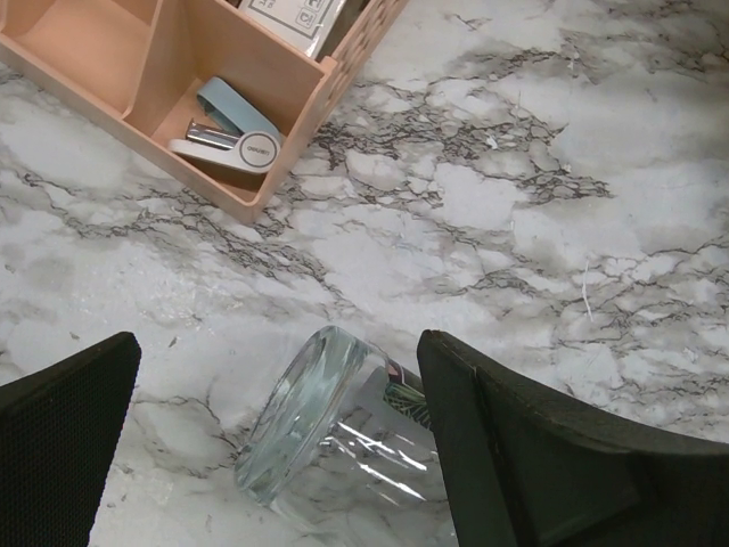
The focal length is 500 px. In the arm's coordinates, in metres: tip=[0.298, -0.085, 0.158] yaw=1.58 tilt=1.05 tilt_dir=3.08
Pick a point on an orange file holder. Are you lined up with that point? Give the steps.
Orange file holder: pixel (156, 63)
Where the gripper would land if it went straight down: (256, 353)
Offset right in the image ≈ -0.056 m
Offset up in the image ≈ 0.146 m
Image right, in the arm's axes = (cos(yaw), sin(yaw)) = (cos(1.58), sin(1.58)) = (-0.009, 1.000)
Image up, in the arm's axes = (-sin(yaw), cos(yaw)) = (-1.000, -0.009)
Move = offset right · image right + offset up · image up = -0.056 · (-0.009, 1.000) + 0.146 · (-1.000, -0.009) = (-0.145, -0.057) m
New position = tip + move = (0.298, -0.085) + (-0.145, -0.057) = (0.153, -0.142) m
Length of the move = √((-0.145)² + (-0.057)²) = 0.156 m
Lined up (within 0.02 m)? 0.156 ≥ 0.02, so no
